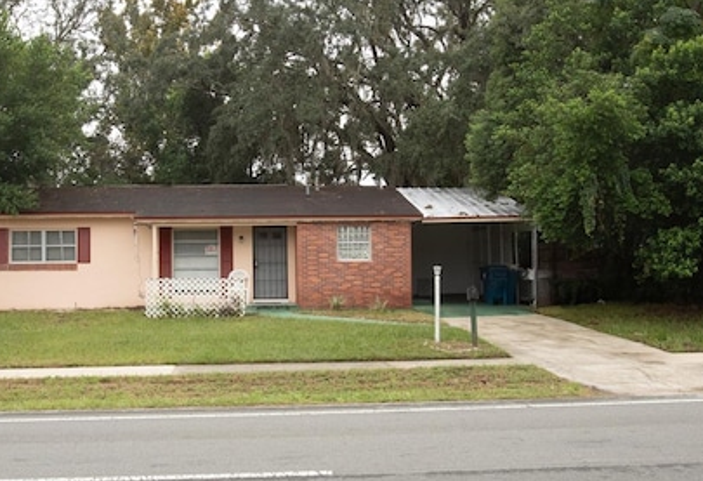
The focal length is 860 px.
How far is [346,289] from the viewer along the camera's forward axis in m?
22.6

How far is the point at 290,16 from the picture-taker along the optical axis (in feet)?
95.9

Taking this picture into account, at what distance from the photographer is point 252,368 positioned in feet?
42.4

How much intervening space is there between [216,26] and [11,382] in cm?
2197

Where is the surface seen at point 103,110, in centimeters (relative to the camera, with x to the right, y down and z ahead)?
(-1081, -568, 3698)

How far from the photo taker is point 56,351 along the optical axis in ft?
47.8

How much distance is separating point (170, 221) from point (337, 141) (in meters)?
12.1

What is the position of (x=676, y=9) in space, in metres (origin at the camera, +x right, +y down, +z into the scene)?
(6.85, -4.89, 19.00)

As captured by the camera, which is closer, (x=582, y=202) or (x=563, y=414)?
(x=563, y=414)

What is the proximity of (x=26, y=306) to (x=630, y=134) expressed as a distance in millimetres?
15534

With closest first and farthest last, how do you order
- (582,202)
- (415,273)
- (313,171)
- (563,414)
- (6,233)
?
1. (563,414)
2. (582,202)
3. (6,233)
4. (415,273)
5. (313,171)

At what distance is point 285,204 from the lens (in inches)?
945

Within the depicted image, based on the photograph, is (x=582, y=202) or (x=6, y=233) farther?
(x=6, y=233)

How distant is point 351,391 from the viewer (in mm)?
11225

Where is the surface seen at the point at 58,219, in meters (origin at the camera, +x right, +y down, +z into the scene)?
(-8.03, -0.58, 23.08)

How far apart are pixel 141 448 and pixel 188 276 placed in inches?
633

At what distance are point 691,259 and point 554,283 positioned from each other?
6.45 m

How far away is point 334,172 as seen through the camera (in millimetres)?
33761

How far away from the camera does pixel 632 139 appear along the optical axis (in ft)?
55.2

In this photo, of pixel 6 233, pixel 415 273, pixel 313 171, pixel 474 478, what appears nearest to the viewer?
pixel 474 478

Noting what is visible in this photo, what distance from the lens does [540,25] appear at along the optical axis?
21.7 meters

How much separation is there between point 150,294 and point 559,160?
9.86 meters
